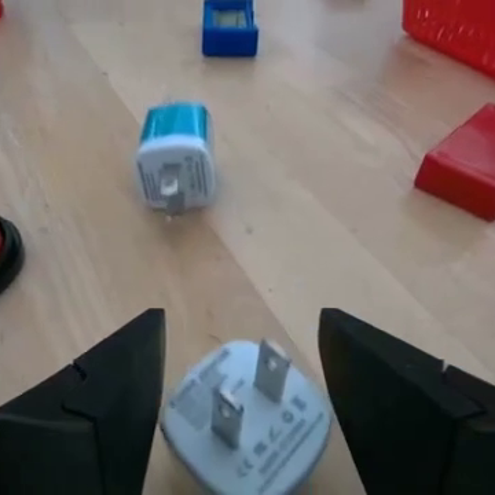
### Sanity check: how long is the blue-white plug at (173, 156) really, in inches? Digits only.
1.8

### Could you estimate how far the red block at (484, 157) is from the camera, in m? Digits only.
0.178

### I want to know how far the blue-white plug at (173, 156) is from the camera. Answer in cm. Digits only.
16.3

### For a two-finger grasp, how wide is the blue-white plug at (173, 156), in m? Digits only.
0.029

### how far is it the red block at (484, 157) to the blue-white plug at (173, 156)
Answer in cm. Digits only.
12.6

